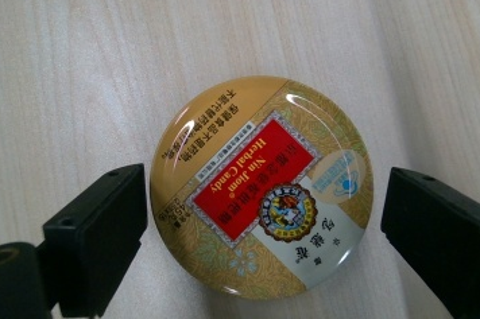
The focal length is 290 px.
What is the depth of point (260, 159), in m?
0.093
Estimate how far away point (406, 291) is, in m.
0.113
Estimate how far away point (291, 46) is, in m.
0.118
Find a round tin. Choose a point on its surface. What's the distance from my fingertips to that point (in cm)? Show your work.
Where the fingertips would meet: pixel (258, 174), depth ~ 11.2 cm
Round tin: pixel (262, 174), depth ~ 9.2 cm
Ahead = object depth - fingertip depth = 9.2 - 11.2 = -2.0 cm
Right of the fingertips ~ 0.0 cm
Down from the fingertips ~ -0.1 cm
Distance = sqrt(ahead**2 + right**2 + down**2) = sqrt((-2.0)**2 + 0.0**2 + (-0.1)**2) = 2.0 cm
